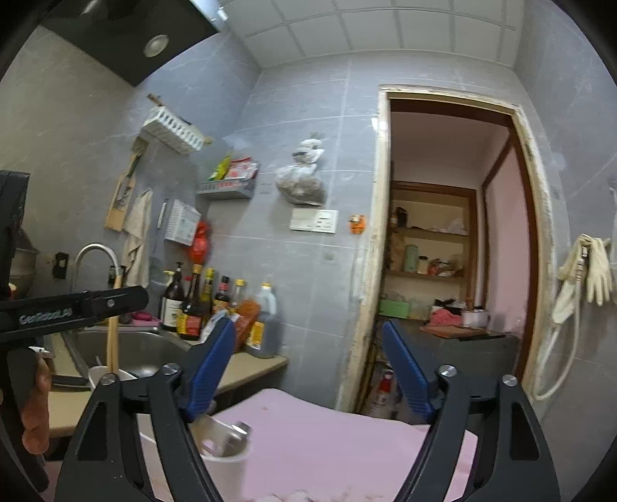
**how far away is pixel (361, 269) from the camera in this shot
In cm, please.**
77

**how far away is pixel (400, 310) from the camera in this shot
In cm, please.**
176

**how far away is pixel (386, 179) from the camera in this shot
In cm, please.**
82

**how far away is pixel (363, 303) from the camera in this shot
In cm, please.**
75

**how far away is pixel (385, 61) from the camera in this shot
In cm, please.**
89

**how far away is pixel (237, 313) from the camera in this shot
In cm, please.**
77

